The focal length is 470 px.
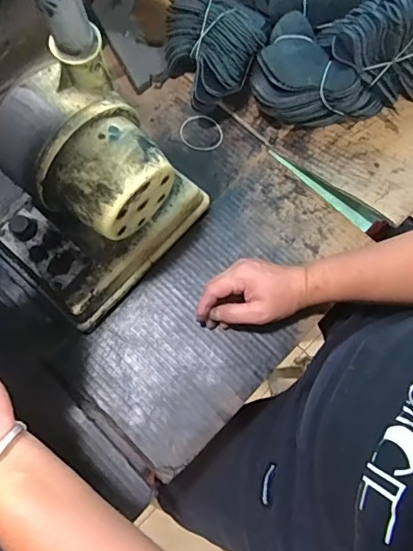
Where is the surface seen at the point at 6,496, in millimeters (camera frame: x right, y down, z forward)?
(-138, 153, 328)

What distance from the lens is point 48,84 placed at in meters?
0.399

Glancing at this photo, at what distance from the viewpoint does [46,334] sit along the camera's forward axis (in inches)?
21.98

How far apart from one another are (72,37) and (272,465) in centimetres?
46.7

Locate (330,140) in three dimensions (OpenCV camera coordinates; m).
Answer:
(0.160, -0.174, 0.600)

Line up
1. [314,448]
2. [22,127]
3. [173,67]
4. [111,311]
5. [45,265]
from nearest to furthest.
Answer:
[22,127] → [314,448] → [45,265] → [111,311] → [173,67]

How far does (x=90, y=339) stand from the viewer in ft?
1.814

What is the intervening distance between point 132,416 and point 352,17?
0.515 metres

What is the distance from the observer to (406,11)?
481mm

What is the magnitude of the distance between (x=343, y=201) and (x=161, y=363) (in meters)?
0.305

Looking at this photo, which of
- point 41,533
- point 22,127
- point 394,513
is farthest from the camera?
point 22,127

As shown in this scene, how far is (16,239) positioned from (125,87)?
270 mm

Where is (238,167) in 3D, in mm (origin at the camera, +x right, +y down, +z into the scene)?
(41, -141, 609)

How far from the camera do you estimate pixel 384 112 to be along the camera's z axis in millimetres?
601

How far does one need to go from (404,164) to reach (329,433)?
33.5cm

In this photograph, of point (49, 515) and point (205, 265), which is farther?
point (205, 265)

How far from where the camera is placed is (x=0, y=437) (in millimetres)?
340

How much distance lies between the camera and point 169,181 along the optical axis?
1.475ft

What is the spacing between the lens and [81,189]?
403 millimetres

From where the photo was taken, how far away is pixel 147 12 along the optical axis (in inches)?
26.28

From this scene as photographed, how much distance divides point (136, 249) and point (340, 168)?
27.1 cm

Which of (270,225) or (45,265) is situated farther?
(270,225)

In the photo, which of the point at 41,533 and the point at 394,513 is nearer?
the point at 394,513
